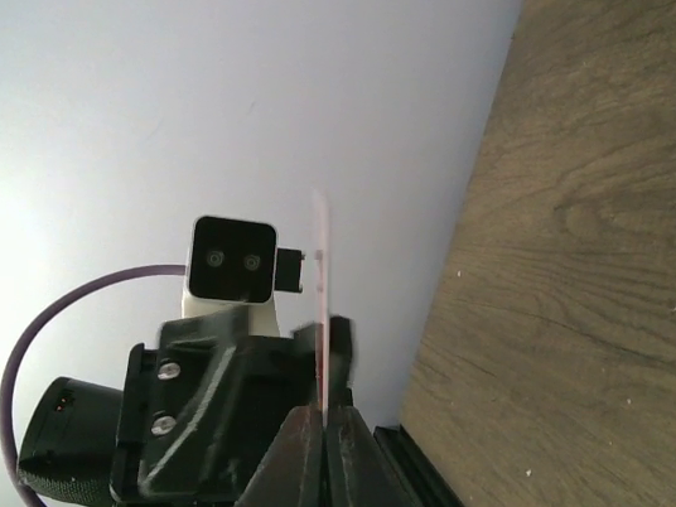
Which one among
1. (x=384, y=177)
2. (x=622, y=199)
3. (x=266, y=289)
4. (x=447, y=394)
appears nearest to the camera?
(x=266, y=289)

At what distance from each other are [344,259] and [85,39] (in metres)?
0.441

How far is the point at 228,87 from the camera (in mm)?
648

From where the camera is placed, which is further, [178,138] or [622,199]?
[178,138]

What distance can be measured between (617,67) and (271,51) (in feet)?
1.359

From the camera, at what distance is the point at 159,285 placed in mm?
639

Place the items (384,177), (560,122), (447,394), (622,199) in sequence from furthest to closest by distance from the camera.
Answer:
(384,177) > (447,394) > (560,122) > (622,199)

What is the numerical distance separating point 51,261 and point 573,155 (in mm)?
616

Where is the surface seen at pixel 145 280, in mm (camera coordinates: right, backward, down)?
(-253, -636, 36)

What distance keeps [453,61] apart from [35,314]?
0.663 m

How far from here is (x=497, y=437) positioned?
1.420ft

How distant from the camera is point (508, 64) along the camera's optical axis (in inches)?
24.90

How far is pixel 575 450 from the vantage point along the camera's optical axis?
0.344 m

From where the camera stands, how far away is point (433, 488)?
516mm

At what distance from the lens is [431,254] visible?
709mm

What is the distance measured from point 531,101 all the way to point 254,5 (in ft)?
1.229

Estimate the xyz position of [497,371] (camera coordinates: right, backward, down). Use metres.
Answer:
(0.148, -0.461, 0.110)

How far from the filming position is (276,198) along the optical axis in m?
0.668

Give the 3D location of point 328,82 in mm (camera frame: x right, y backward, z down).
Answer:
(-13, -671, -232)

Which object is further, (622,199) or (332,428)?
(622,199)

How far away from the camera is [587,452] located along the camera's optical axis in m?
0.334

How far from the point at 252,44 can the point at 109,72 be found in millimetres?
189

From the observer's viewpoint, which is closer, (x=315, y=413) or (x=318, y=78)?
(x=315, y=413)
